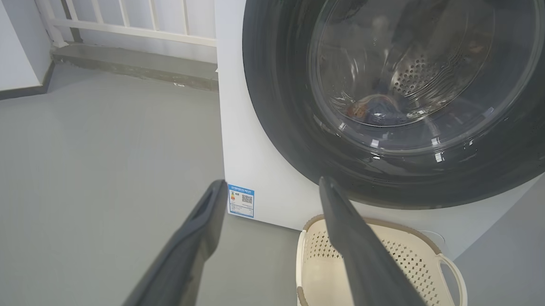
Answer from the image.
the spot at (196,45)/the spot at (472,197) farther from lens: the spot at (196,45)
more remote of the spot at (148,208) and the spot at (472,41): the spot at (148,208)
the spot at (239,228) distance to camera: 60.7 centimeters
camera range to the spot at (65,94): 109.3 centimeters
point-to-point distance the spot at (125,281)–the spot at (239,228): 26.2 centimeters
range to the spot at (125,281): 49.3 centimeters
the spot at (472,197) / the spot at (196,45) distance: 120.7 centimeters
